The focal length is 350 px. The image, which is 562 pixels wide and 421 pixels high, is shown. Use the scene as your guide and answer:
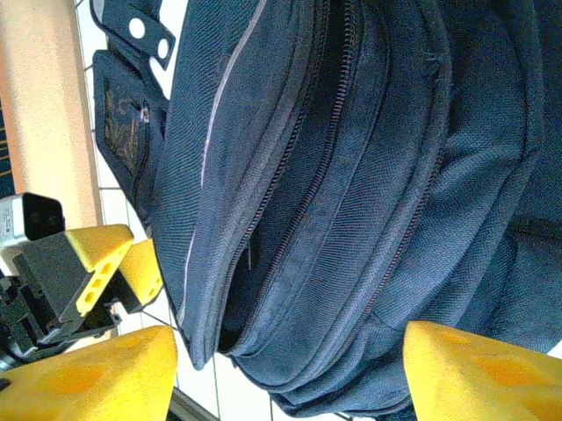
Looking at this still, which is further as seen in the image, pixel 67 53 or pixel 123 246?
pixel 67 53

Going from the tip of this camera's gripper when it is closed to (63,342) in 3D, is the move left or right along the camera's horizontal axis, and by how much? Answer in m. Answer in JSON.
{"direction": "left", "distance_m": 0.155}

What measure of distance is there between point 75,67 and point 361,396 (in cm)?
71.8

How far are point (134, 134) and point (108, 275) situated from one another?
0.142 m

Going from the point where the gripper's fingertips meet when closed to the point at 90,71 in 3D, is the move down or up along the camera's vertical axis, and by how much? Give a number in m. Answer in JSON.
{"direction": "up", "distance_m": 0.269}

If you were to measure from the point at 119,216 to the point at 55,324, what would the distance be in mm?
373

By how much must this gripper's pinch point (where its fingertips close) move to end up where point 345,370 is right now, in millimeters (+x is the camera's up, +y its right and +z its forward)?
(-45, 31, 82)

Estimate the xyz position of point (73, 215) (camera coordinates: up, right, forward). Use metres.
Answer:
(-0.002, -0.389, 0.645)

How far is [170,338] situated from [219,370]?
376 mm

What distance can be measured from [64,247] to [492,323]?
24.8 cm

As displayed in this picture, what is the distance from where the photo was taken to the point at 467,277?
0.137 m

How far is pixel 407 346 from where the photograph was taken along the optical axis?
3.54 inches

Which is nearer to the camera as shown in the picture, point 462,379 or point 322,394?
point 462,379

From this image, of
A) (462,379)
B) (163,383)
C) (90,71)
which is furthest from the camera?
(90,71)

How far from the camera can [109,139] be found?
1.178ft

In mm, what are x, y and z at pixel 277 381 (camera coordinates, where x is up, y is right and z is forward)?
(-97, -2, 200)

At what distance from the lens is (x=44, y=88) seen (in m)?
0.602

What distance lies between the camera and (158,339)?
82mm

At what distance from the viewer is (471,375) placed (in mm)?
63

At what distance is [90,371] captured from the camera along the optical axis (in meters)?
0.070

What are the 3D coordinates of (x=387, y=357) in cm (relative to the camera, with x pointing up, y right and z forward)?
(-6.8, 5.1, 16.4)

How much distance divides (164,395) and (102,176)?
1.946 ft

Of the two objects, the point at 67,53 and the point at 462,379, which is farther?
the point at 67,53

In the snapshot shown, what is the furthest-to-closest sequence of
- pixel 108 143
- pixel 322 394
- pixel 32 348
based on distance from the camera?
pixel 108 143
pixel 32 348
pixel 322 394

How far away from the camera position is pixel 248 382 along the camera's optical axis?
39.0 centimetres

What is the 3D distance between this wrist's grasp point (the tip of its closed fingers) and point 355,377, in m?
0.104

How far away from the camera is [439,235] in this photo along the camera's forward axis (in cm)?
13.1
